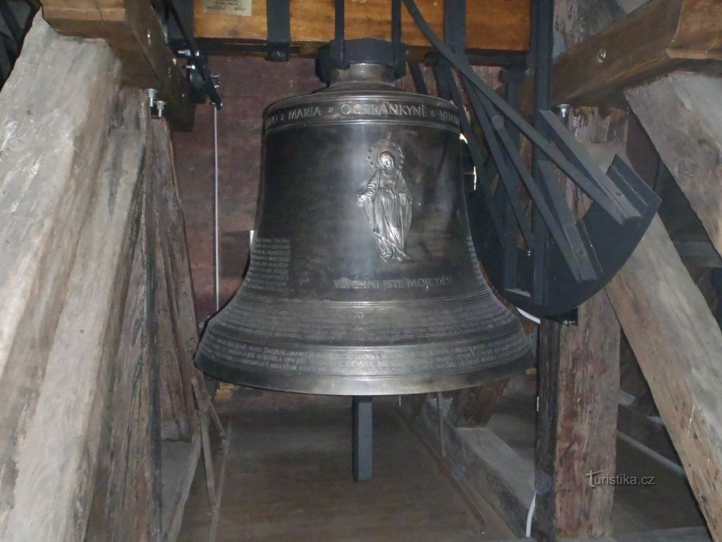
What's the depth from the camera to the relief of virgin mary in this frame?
3.03m
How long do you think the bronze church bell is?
1.05m
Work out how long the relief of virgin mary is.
0.34m
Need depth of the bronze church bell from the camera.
3.04m
